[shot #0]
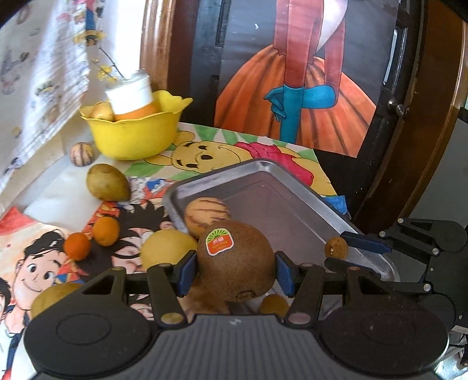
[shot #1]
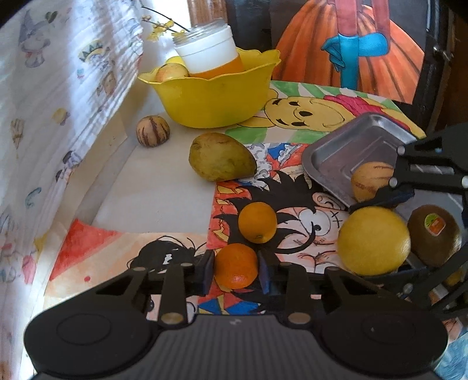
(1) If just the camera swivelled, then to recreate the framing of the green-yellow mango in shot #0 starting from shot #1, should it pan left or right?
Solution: Right
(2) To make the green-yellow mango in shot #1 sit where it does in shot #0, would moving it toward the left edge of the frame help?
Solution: Yes
